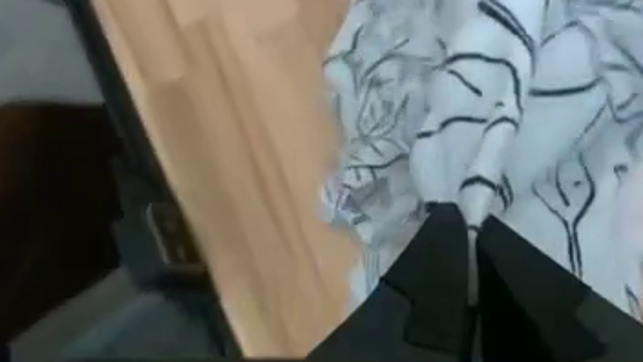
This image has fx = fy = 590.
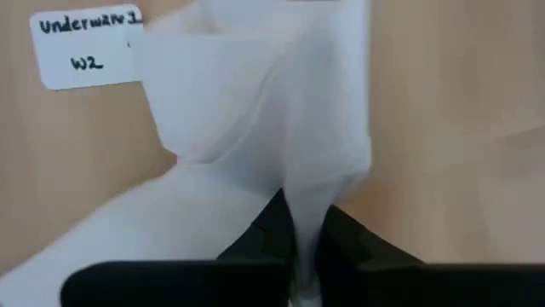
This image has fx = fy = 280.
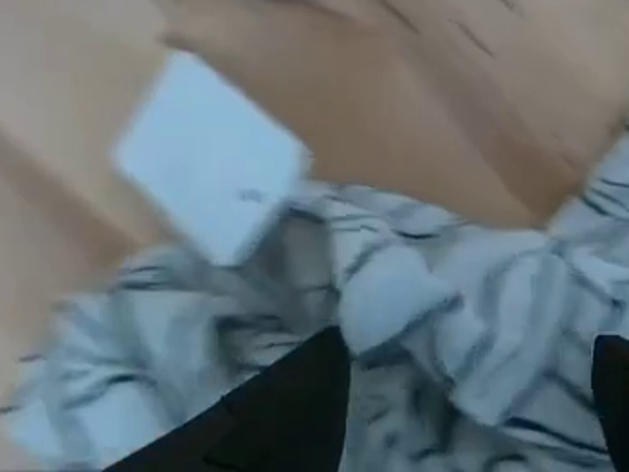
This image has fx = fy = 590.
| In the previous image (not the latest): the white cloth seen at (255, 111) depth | 13.5 cm. |
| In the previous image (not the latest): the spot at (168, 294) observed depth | 3.6 cm. |
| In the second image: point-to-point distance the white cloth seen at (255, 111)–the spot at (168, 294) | 10.8 cm. |
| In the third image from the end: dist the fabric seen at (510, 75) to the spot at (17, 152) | 67.4 cm. |
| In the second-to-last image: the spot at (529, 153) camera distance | 16.1 cm. |
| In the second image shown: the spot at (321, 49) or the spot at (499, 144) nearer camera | The spot at (321, 49). |
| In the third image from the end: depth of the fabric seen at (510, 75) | 11.1 cm. |
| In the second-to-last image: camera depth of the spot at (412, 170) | 15.3 cm. |
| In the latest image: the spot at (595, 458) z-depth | 9.5 cm. |
